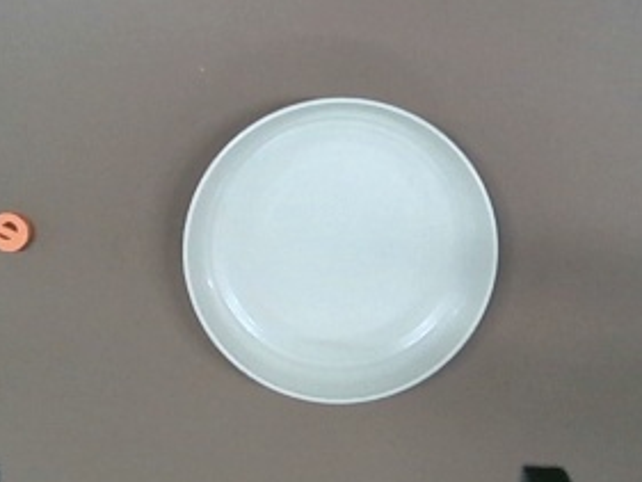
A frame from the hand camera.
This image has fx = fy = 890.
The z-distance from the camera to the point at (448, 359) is 58 cm.
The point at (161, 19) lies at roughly 55 cm from the camera.
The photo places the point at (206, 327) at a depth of 57 cm.
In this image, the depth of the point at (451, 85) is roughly 56 cm.
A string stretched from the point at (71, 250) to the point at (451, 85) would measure 27 cm.
